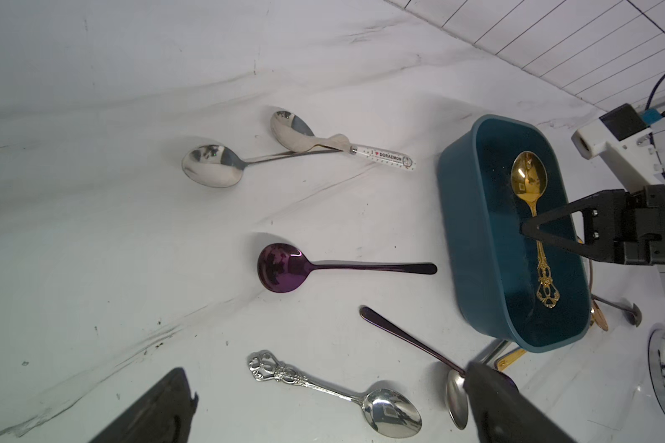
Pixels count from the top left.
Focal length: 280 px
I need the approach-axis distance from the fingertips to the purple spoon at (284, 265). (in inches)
5.4 inches.
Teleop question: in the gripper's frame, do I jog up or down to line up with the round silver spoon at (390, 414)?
Down.
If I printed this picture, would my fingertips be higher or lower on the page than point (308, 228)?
Lower.
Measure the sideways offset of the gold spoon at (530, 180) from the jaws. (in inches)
Right by 10.0 inches.
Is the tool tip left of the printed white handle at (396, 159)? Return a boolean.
True
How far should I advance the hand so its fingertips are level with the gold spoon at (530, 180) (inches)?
10.4 inches.
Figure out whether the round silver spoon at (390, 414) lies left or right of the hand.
Right.
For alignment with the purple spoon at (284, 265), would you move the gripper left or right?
Left.
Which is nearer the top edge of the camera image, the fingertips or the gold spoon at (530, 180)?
The gold spoon at (530, 180).
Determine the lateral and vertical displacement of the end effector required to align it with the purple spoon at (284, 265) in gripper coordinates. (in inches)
Left by 1.3 inches, down by 2.2 inches.
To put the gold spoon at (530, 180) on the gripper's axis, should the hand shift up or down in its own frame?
Down.
